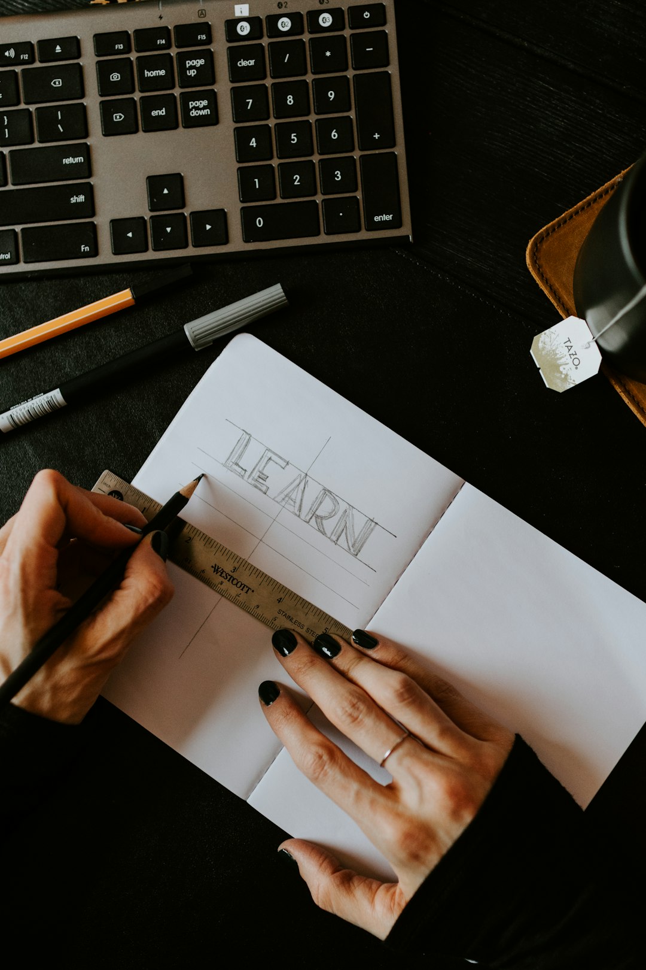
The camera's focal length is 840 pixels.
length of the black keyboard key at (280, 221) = 0.035 m
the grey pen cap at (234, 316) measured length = 0.049 m
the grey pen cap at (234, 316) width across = 0.012 m
